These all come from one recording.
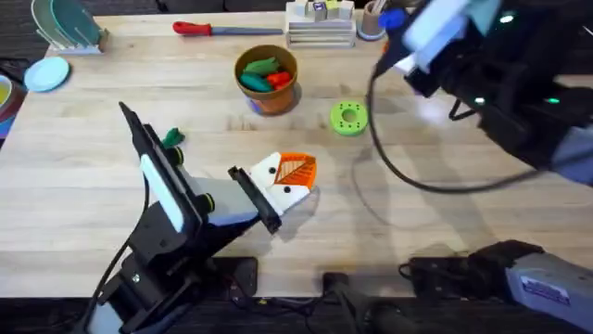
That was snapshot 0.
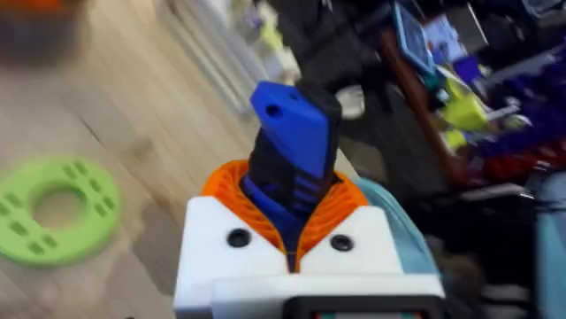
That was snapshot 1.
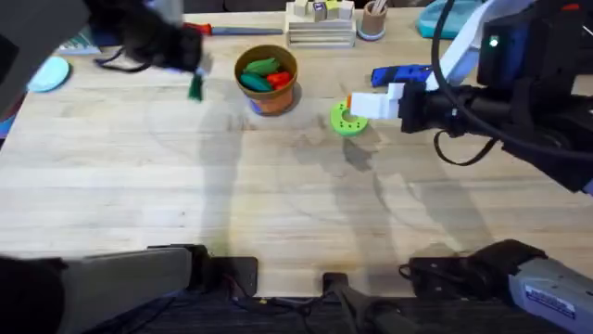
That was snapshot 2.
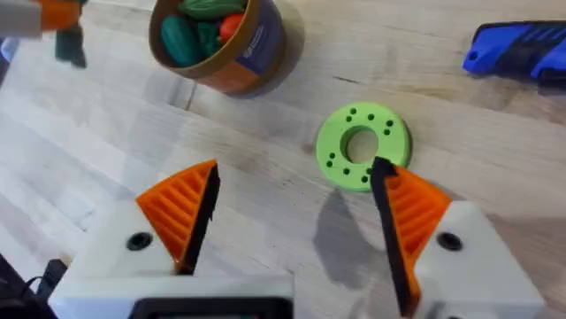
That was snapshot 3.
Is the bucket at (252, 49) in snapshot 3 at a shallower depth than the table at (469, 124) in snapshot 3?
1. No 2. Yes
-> 1
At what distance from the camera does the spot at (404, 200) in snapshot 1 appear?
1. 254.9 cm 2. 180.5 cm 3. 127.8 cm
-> 1
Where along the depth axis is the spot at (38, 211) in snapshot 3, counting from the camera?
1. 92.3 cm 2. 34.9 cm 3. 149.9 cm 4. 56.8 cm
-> 4
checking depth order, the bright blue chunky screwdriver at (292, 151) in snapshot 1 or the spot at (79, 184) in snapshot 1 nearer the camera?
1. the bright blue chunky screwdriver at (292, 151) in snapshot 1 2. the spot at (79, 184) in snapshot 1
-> 1
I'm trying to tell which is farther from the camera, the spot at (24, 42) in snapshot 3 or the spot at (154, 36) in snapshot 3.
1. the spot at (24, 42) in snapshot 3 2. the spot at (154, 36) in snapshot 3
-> 1
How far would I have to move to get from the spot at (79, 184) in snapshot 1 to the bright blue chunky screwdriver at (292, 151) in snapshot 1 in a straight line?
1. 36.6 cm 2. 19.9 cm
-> 2
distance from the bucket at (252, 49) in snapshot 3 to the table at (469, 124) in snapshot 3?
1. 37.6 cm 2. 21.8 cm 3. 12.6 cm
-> 2
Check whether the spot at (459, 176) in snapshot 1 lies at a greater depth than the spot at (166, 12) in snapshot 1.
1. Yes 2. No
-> 1
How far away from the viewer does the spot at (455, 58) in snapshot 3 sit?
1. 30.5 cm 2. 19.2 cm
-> 1
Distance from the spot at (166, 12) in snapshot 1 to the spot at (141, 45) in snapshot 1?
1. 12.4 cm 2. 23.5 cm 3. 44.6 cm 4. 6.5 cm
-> 4
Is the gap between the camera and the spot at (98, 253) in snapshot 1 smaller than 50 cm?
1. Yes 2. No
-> 1
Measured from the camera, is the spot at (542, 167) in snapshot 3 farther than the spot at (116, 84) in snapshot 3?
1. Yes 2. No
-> 2
